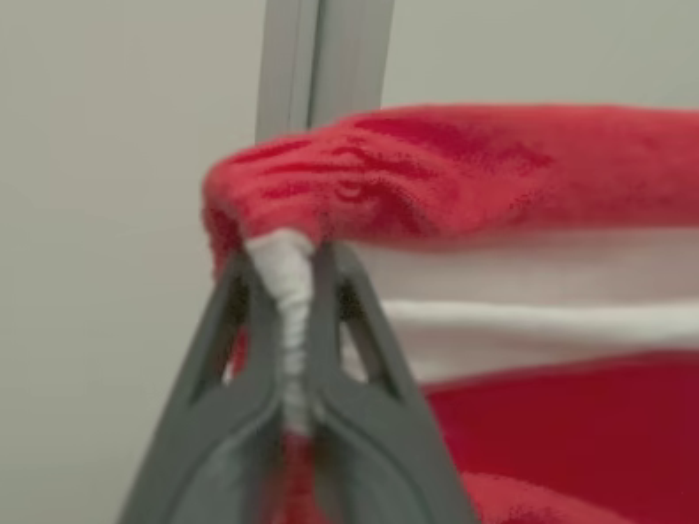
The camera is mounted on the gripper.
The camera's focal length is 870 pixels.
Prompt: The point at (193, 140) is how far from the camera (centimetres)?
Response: It's 46.3 centimetres away.

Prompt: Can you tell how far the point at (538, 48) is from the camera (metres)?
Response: It's roughly 0.529 metres from the lens.

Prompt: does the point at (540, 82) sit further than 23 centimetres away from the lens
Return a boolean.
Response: true

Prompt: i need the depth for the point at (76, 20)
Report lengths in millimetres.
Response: About 413 millimetres.

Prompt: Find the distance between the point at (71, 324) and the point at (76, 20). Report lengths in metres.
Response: Close to 0.165 metres.

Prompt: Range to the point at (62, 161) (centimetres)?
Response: It's 43.7 centimetres away.

